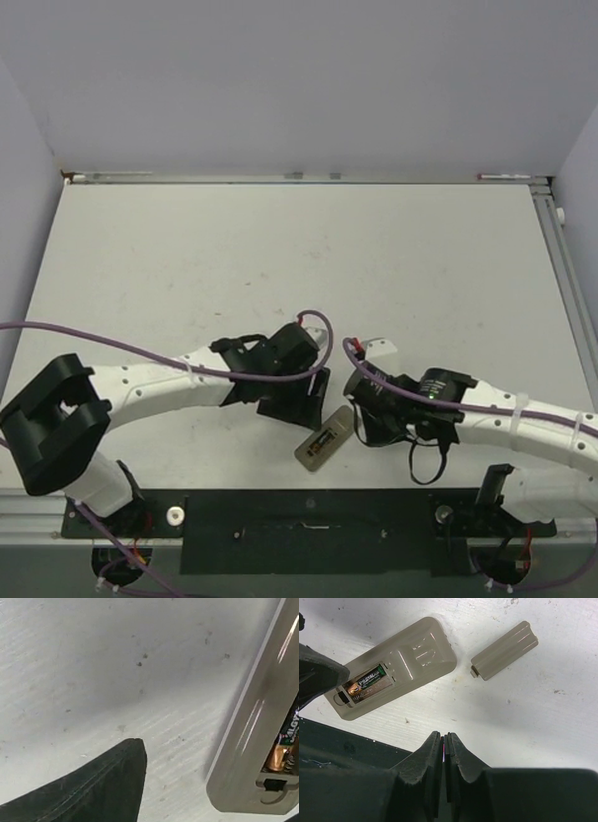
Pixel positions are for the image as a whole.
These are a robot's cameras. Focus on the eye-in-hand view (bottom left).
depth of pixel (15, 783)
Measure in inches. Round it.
7 inches
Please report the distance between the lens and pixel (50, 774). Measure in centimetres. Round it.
19 centimetres
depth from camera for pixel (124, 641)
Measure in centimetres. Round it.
16 centimetres
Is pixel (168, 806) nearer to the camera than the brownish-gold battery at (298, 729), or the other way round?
The brownish-gold battery at (298, 729)
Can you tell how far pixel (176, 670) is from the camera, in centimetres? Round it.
17 centimetres
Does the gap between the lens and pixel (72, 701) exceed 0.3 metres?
No
